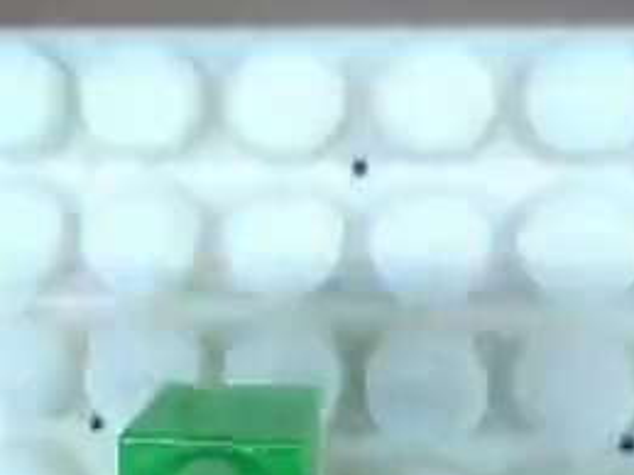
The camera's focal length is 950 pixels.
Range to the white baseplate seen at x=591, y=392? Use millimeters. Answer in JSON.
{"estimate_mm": 204}
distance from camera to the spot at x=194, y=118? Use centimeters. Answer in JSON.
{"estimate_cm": 20.7}
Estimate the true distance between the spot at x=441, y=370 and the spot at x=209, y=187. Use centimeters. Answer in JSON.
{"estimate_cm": 6.7}
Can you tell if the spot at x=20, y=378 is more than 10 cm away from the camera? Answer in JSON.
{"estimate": true}
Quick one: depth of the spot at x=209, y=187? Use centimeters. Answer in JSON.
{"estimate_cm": 21.7}
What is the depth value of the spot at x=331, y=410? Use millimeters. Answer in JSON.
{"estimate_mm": 208}
